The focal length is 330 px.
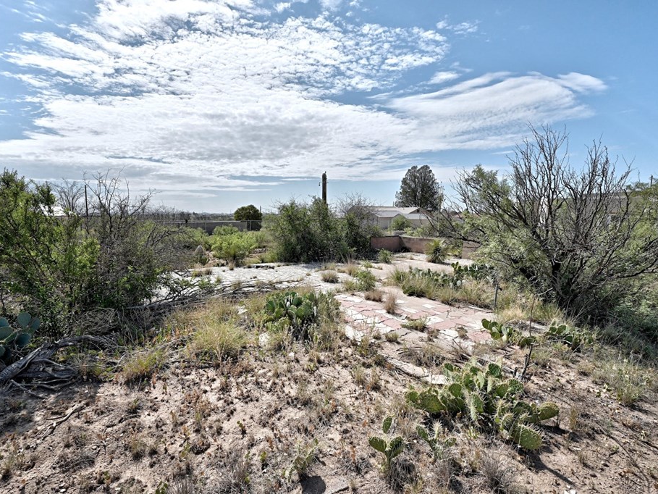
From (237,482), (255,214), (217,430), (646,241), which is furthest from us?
(255,214)

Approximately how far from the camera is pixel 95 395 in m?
2.89

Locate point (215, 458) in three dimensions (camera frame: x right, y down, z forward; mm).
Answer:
(-773, 1431, 2239)

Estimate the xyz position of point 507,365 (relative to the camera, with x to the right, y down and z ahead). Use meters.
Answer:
(1.89, 1.26, 3.62)

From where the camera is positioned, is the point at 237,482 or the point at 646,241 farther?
the point at 646,241

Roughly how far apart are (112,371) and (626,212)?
6887mm

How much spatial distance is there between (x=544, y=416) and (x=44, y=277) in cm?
519

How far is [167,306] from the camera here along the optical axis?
523 cm

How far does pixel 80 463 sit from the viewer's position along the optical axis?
2141 millimetres

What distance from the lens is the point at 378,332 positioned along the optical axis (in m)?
4.44

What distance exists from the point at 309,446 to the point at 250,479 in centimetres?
44

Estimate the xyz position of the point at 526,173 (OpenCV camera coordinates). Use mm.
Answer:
(3292, -1225, 5705)

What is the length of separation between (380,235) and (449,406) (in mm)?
12689

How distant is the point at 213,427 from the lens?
2538mm

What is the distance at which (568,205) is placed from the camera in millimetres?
5425

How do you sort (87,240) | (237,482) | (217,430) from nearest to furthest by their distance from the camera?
(237,482)
(217,430)
(87,240)

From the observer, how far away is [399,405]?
280cm

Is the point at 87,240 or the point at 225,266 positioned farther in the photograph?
the point at 225,266

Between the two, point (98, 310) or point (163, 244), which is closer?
point (98, 310)

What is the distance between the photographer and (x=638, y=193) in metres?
7.87

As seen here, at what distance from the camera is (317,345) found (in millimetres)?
3917

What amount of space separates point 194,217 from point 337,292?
65.5 feet

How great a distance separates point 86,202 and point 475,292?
697 centimetres
